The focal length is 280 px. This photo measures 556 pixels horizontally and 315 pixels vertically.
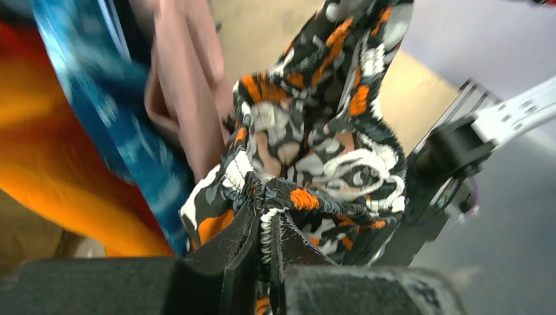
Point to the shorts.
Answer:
[322, 132]

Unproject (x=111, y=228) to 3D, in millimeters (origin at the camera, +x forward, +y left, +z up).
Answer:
(227, 139, -55)

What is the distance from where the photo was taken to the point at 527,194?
0.56 m

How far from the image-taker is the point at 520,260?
49.2cm

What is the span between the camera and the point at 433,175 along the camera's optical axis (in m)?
0.49

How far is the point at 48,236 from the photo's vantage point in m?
0.39

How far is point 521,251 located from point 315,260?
2.008 ft

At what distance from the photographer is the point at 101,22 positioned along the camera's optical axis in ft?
0.54

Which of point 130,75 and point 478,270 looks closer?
point 130,75

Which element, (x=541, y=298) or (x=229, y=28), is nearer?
(x=541, y=298)

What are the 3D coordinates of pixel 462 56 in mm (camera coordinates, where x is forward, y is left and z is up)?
(653, -422, 242)

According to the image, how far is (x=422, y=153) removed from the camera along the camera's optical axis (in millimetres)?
521

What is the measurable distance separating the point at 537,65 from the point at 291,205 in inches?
28.12

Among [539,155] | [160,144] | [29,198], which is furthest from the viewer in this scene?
[539,155]

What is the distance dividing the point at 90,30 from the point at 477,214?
622 mm

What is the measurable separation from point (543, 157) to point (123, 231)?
788 mm

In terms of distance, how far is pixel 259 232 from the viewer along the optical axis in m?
0.10

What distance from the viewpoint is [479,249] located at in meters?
0.49
